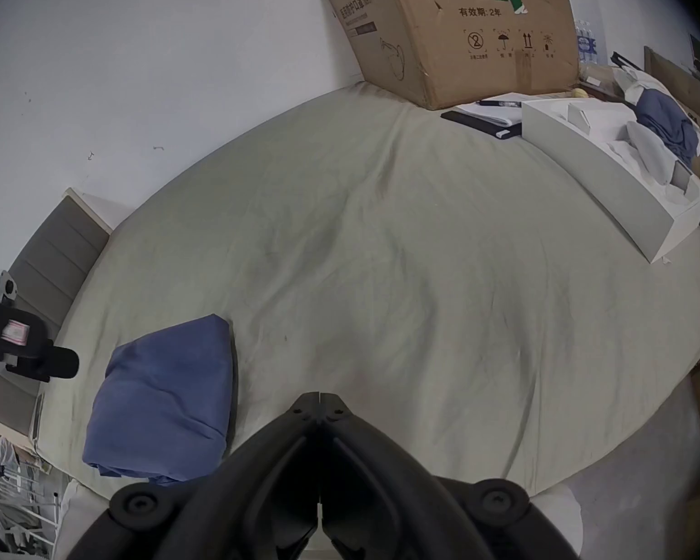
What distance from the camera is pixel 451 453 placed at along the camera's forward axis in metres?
0.144

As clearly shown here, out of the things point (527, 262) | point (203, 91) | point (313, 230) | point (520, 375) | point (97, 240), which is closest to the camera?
point (520, 375)

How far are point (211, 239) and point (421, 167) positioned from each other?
363mm

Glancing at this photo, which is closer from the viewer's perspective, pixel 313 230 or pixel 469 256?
pixel 469 256

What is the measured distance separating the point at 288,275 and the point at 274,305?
3.9 centimetres

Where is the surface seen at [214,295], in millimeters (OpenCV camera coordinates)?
(-180, 21, 314)

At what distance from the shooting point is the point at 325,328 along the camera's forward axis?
23.5 centimetres

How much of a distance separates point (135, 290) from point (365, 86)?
941mm

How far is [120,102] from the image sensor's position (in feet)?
2.030

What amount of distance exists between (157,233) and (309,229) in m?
0.526

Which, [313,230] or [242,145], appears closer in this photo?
[313,230]

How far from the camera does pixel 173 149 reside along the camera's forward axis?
2.866 feet

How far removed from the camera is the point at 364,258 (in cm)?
27.2

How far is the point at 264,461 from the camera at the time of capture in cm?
5.7

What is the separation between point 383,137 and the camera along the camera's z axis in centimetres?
43.5

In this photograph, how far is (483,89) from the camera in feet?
1.437

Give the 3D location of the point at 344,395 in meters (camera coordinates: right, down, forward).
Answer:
(-0.003, 0.091, 0.192)

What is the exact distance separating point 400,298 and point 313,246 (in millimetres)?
131

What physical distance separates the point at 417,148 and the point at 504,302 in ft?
0.946

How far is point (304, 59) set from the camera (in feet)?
2.502

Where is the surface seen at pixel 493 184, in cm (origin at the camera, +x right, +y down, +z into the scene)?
(18.0, -11.7, 28.0)

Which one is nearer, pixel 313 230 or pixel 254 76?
pixel 313 230

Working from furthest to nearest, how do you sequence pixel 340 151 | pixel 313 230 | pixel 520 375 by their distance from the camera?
pixel 340 151 → pixel 313 230 → pixel 520 375
